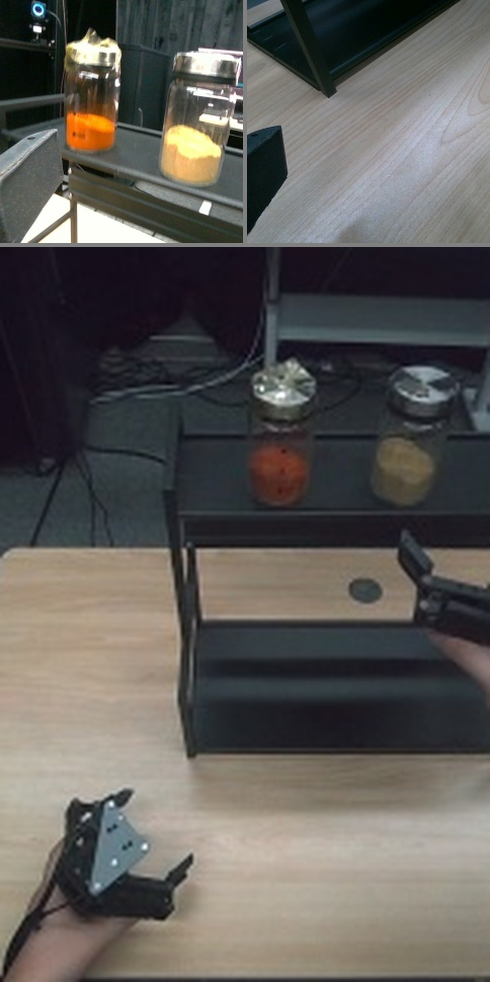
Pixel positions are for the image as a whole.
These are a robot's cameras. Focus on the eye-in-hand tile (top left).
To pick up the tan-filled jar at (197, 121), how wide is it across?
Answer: The physical width of the tan-filled jar at (197, 121) comes out to 0.050 meters.
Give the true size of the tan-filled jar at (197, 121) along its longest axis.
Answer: The true length of the tan-filled jar at (197, 121), not its pixel size, is 0.102 meters.
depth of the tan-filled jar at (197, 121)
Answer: The estimated depth of the tan-filled jar at (197, 121) from the camera is 0.166 meters.
